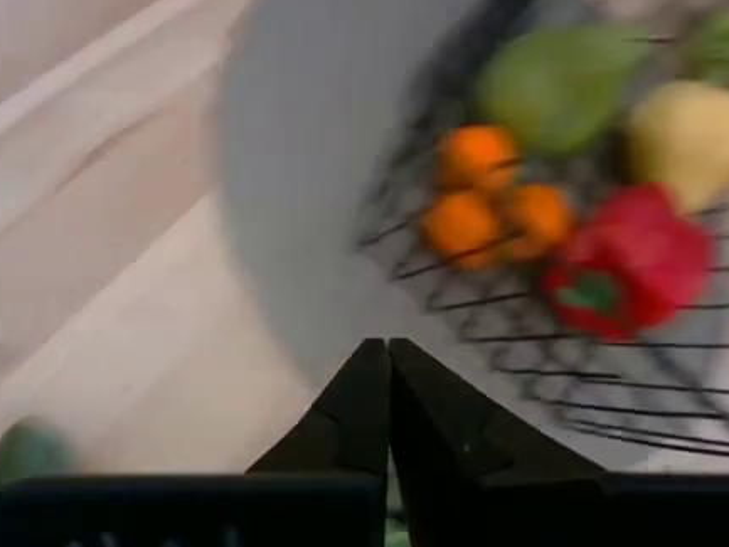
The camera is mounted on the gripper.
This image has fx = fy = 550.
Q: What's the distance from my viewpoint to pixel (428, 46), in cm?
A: 36.0 cm.
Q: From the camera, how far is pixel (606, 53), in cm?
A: 28.8 cm.
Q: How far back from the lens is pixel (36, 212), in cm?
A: 23.7 cm.
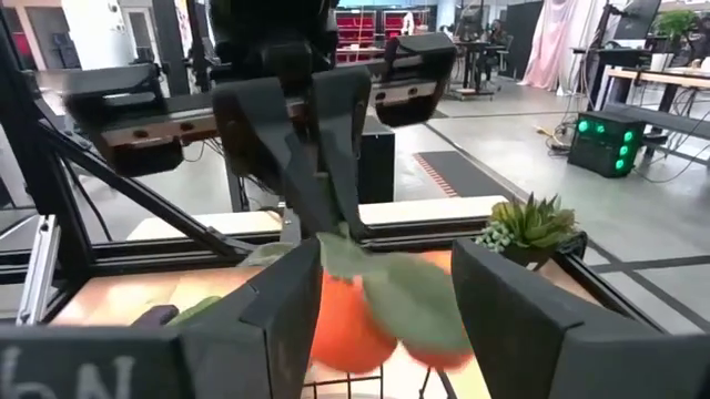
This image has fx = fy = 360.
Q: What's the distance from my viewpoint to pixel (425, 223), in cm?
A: 63.9 cm.
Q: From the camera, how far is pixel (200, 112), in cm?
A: 17.6 cm.
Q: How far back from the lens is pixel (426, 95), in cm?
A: 22.8 cm.
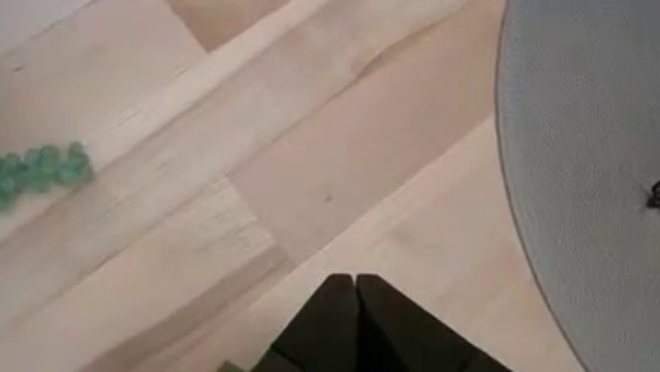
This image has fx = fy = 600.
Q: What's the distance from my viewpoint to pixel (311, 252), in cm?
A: 25.3 cm.
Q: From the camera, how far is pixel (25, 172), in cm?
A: 22.9 cm.
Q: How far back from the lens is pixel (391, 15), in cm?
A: 28.4 cm.
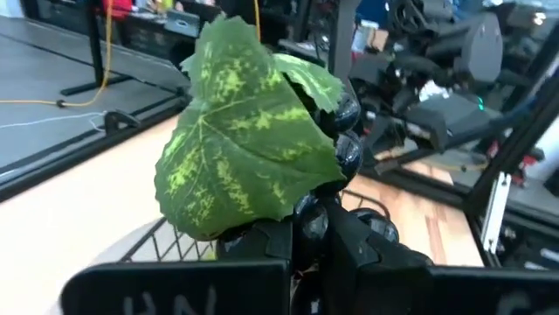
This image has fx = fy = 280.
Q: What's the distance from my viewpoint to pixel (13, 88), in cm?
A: 257.2 cm.
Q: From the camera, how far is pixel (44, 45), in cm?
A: 346.1 cm.
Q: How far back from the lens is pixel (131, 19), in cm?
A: 212.9 cm.
